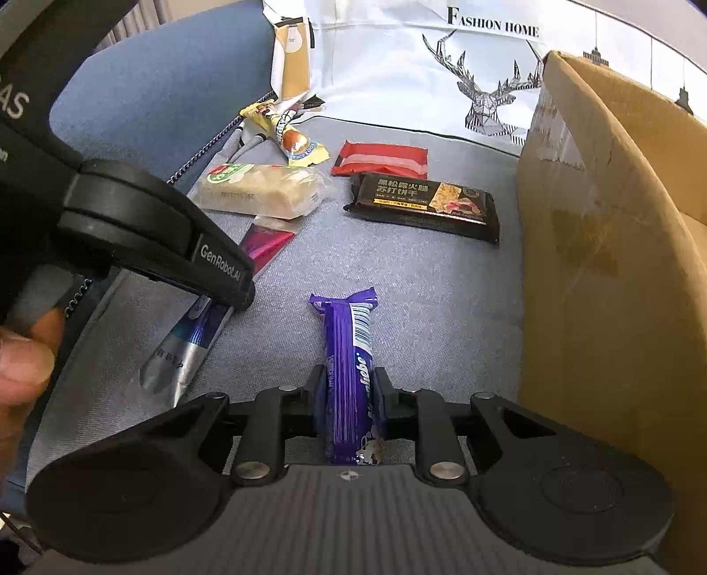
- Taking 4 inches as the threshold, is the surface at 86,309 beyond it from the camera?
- yes
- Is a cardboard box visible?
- yes
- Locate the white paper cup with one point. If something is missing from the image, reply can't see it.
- can't see it
